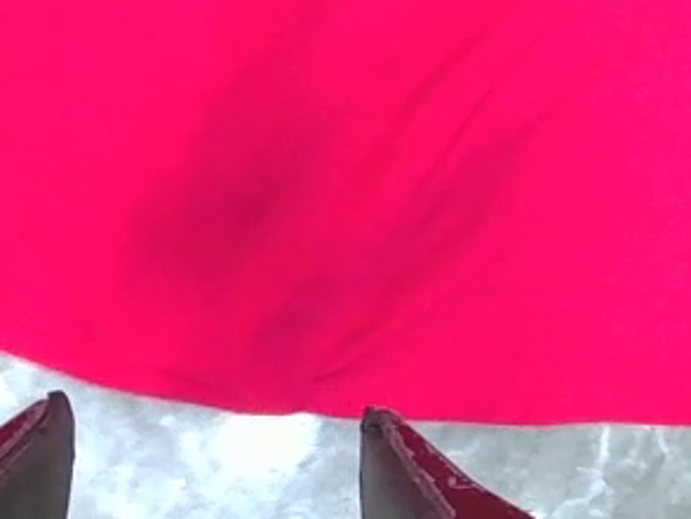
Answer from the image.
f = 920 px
How far off is pixel <501, 358> from whoever took this picture (centimetres)? Tell me briefly. -> Depth: 22.9 cm.
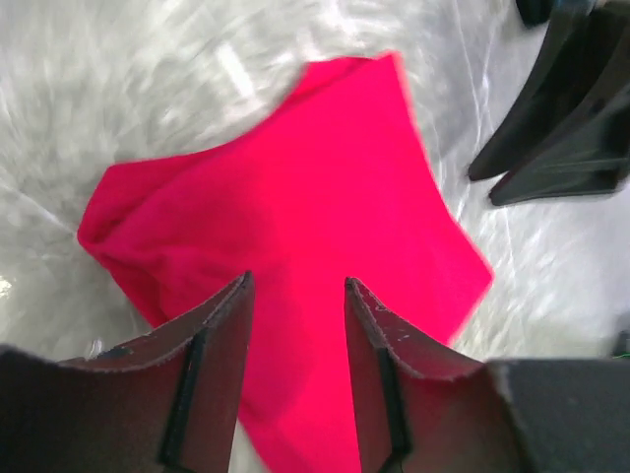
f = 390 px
How far off is pixel <95, 160> from whoever took this picture (centimetres)? Tell me briefly. -> Depth: 17.9 cm.
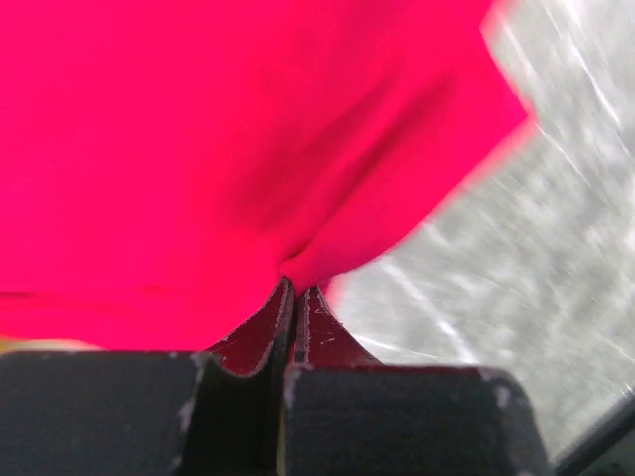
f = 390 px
How far off is pixel <575, 227> from whoever took this picture (centimetres)? Tell me briefly. -> Depth: 21.5 cm.
